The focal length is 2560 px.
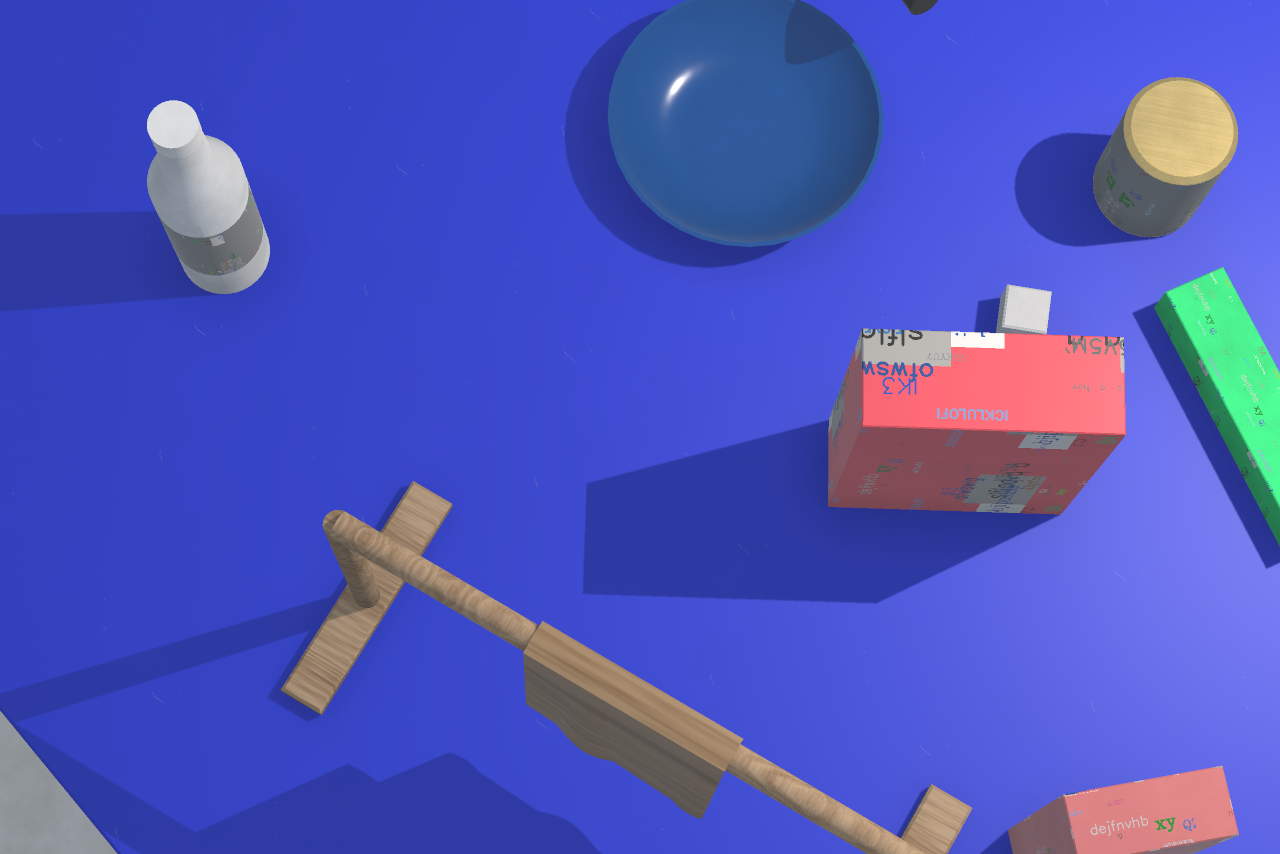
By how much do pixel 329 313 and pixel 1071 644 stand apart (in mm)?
536

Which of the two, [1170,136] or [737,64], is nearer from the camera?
[1170,136]

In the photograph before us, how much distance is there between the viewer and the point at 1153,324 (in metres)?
1.721

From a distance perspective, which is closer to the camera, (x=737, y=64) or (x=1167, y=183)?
(x=1167, y=183)

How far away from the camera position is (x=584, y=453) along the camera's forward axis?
1.689 m

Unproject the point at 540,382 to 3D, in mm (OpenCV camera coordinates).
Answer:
(-66, -30, 1701)

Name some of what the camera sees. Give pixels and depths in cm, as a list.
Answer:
- cube (1023, 310): 169.0 cm
- box (974, 420): 148.5 cm

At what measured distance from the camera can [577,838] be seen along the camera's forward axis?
1.625m

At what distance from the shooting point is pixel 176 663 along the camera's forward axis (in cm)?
164.7

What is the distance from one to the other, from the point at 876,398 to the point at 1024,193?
31.8 cm

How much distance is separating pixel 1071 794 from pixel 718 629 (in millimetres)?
299

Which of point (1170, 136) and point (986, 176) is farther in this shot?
point (986, 176)

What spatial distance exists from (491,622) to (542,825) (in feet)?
0.804

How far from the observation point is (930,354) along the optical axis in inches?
58.86

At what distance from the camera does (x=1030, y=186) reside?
1745 millimetres

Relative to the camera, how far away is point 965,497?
1647 mm

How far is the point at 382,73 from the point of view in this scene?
175.5 cm

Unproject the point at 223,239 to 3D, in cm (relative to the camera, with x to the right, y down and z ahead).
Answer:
(-26.3, -11.8, 161.3)
